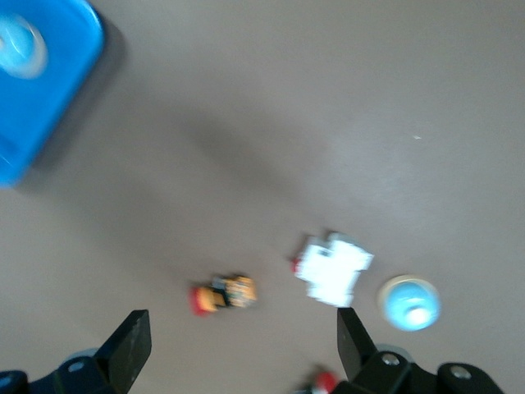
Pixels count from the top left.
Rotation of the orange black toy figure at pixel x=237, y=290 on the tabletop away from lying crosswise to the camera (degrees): 14
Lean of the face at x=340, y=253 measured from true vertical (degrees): 87
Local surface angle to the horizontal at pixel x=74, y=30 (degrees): 2
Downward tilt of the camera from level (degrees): 78
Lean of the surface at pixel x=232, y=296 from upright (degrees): 83
